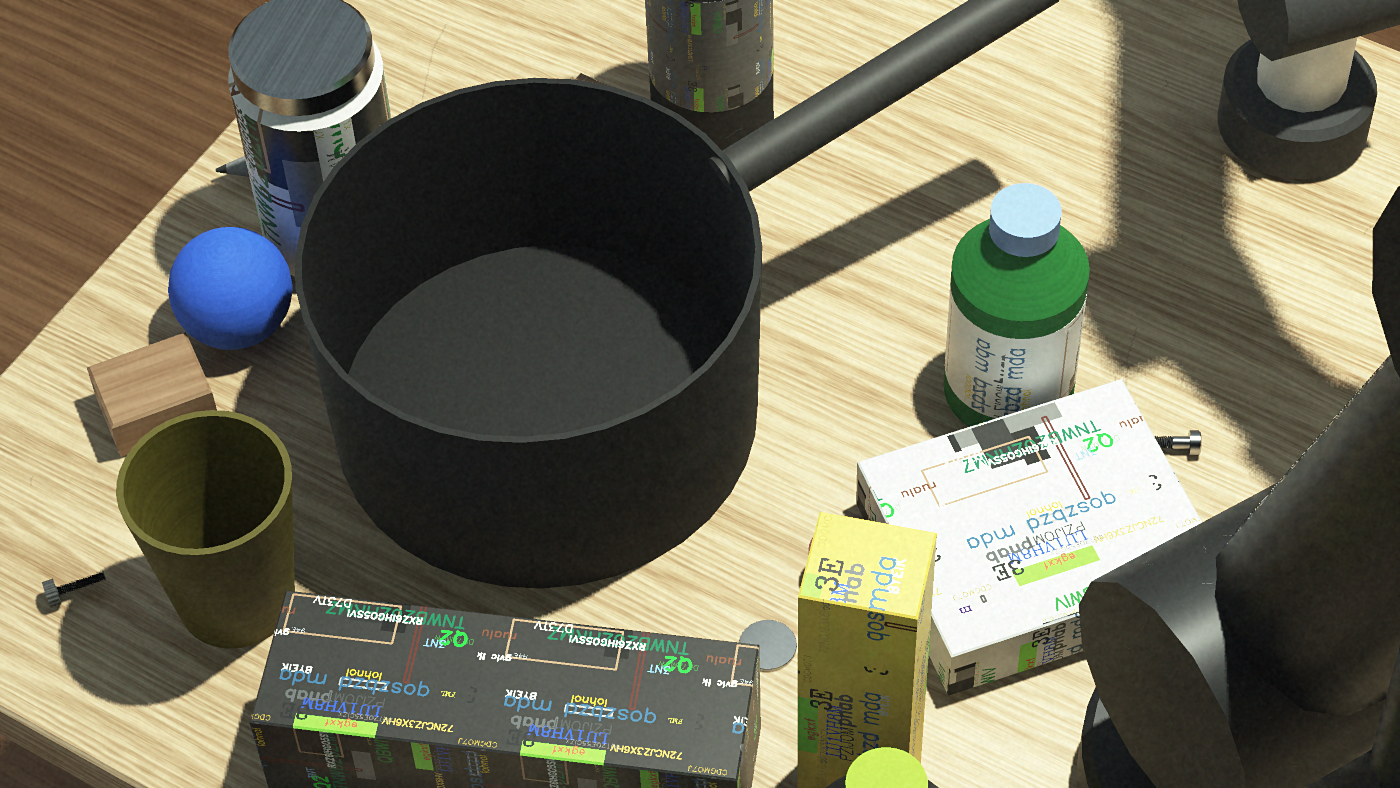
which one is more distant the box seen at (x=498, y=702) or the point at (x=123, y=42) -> It's the point at (x=123, y=42).
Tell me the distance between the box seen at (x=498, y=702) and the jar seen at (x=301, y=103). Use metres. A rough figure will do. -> Close to 0.3 meters.
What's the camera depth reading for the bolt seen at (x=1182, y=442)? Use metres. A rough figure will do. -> Its depth is about 1.3 meters.
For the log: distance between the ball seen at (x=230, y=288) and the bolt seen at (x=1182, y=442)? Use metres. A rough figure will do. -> Close to 0.4 meters.
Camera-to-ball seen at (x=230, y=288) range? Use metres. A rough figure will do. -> Depth: 1.4 meters.
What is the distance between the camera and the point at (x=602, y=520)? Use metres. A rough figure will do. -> About 1.3 meters.
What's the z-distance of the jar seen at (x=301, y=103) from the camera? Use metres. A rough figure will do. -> About 1.3 meters from the camera.
